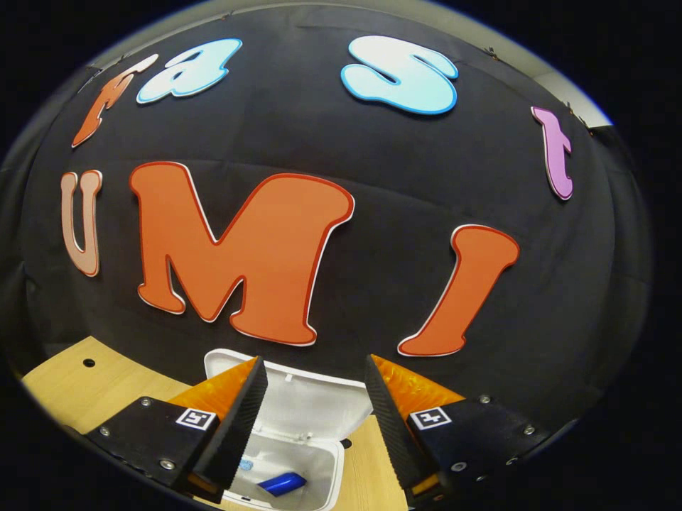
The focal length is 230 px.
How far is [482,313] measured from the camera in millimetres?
351

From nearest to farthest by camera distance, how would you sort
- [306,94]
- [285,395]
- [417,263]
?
[285,395] → [306,94] → [417,263]

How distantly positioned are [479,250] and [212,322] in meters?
0.448

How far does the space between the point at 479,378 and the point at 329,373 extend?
0.406 metres

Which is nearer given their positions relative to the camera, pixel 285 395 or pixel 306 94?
pixel 285 395

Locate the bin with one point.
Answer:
(330, 472)

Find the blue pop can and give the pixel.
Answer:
[281, 485]

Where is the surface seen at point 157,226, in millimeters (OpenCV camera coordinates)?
(-265, -51, 250)

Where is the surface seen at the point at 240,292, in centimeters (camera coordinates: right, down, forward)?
(-14.2, 5.9, 29.7)

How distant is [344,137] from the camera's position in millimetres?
244

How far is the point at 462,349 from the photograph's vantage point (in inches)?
15.11

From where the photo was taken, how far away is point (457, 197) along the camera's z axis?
0.915 ft

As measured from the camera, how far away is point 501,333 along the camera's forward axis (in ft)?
1.232

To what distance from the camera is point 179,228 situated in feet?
0.839

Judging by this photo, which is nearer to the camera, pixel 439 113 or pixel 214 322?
pixel 439 113

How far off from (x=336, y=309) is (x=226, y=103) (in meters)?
0.369

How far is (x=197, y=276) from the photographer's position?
28.3 centimetres

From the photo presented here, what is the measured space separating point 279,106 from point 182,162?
0.155m

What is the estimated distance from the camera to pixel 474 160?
0.860ft
